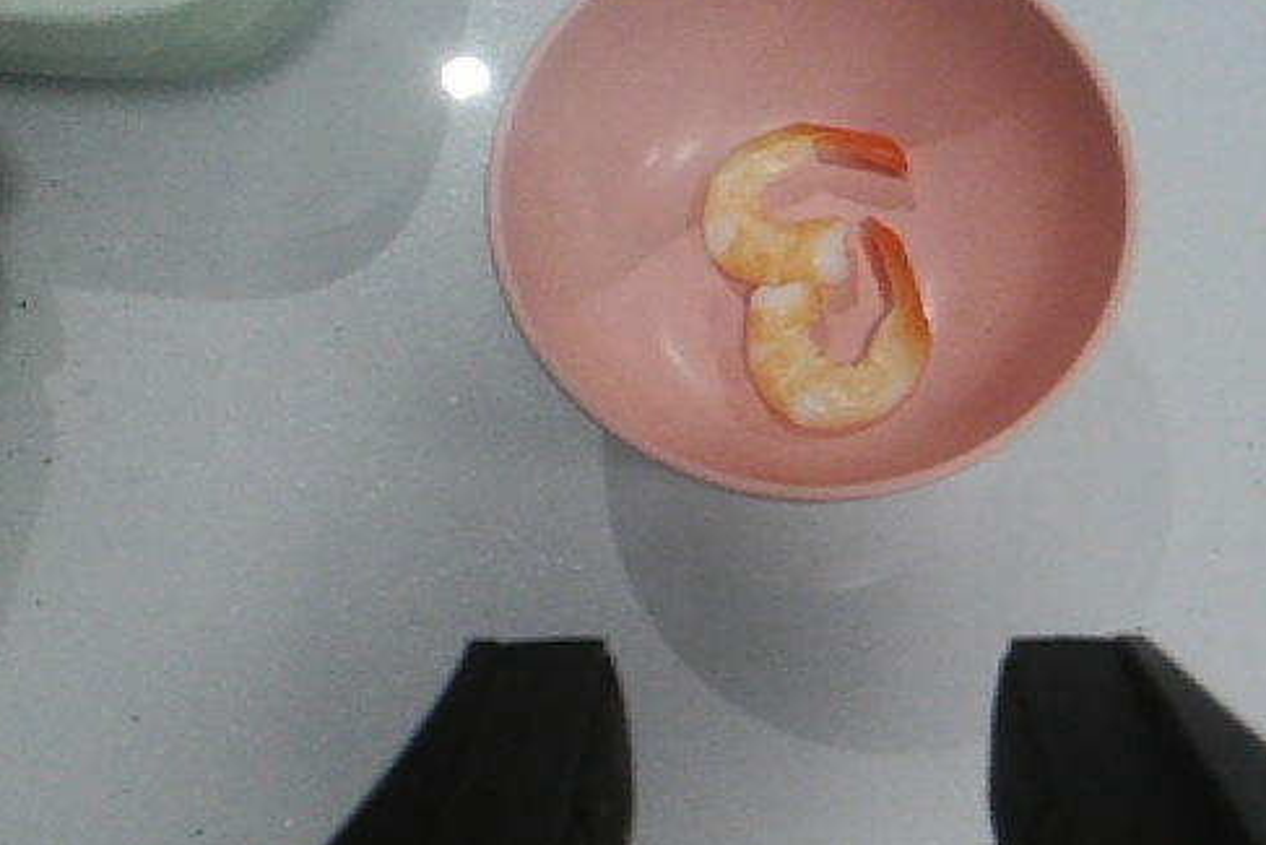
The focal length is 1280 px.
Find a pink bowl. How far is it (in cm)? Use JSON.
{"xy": [749, 24], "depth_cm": 30.4}
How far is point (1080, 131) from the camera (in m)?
0.29
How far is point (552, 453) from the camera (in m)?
0.31
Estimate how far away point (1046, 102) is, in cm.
29.2
